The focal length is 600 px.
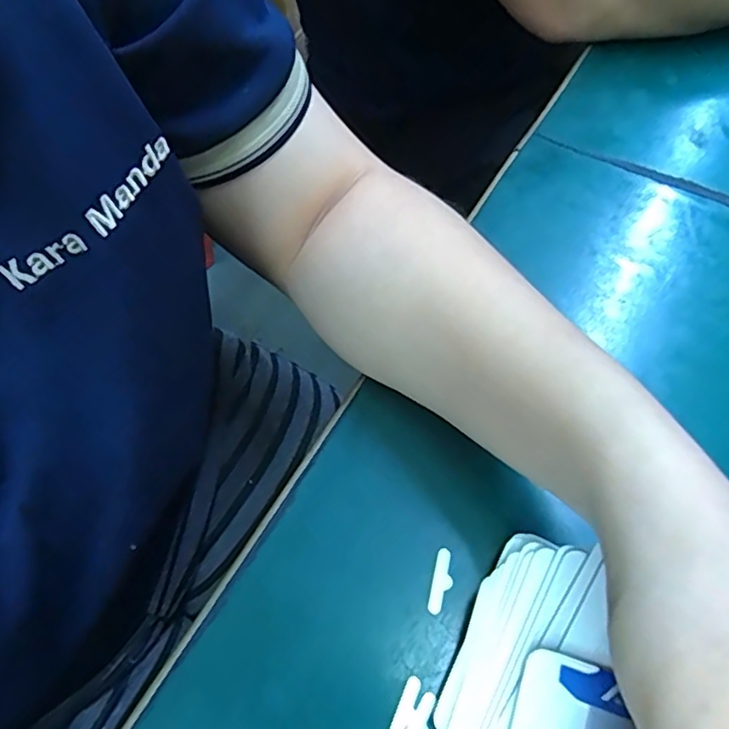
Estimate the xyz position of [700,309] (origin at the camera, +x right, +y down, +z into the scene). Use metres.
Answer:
(0.177, -0.029, 0.314)

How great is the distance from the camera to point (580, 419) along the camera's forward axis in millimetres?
181

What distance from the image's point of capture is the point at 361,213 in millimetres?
268

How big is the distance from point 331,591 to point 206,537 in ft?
0.548

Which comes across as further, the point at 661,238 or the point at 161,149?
the point at 661,238

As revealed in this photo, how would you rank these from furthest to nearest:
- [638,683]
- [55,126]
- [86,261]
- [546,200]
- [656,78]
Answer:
1. [656,78]
2. [546,200]
3. [86,261]
4. [55,126]
5. [638,683]

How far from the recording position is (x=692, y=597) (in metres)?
0.135

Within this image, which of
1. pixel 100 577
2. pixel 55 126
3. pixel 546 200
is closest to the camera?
pixel 55 126

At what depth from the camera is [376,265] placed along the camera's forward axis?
10.07 inches

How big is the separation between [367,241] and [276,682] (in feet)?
0.609

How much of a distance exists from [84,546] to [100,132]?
5.93 inches

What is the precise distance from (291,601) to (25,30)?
0.217m

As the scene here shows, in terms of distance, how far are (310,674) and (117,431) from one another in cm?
12.2

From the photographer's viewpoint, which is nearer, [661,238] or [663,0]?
[661,238]

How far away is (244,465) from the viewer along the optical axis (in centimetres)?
40.9

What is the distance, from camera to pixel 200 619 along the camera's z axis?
0.248 m

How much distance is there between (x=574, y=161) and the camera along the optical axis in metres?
0.372

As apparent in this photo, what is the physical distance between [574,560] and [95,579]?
0.185m

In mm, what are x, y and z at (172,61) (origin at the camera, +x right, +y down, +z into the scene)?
(-69, -109, 215)

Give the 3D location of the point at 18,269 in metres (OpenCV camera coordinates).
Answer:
(-0.107, -0.029, 0.185)

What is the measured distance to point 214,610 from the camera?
0.813 feet

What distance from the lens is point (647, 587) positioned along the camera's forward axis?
14.3cm
